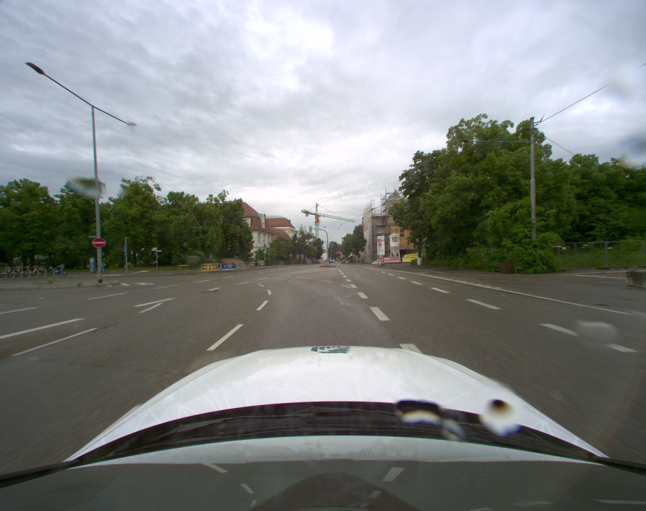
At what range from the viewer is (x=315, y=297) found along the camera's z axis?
880cm

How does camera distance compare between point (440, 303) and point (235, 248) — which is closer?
point (440, 303)

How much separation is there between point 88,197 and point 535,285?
49.0 meters

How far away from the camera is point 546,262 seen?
648 inches

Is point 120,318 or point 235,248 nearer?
point 120,318

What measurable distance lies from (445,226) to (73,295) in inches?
1025

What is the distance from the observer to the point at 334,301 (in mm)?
7965

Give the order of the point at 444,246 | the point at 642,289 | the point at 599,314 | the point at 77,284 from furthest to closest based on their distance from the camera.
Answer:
the point at 444,246, the point at 77,284, the point at 642,289, the point at 599,314

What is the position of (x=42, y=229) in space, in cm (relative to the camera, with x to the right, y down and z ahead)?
(-3735, -323, 3171)

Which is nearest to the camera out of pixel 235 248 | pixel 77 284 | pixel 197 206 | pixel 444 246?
pixel 77 284

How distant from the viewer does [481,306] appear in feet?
23.1

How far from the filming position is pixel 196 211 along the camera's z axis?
111ft

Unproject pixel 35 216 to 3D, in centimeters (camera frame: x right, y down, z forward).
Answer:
(-3822, -481, 3160)

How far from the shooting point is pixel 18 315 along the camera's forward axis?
701cm

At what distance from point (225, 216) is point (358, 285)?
38.6 meters

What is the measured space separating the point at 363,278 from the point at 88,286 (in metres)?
16.9

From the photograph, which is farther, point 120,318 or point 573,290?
point 573,290

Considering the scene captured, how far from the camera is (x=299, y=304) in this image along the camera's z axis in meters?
7.56

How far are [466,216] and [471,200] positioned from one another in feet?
12.8

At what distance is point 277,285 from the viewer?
1272cm

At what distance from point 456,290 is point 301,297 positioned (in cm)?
643

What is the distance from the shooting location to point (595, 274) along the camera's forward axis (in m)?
15.1

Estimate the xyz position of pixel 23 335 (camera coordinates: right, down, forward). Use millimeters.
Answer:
(-6306, 1673, 5013)
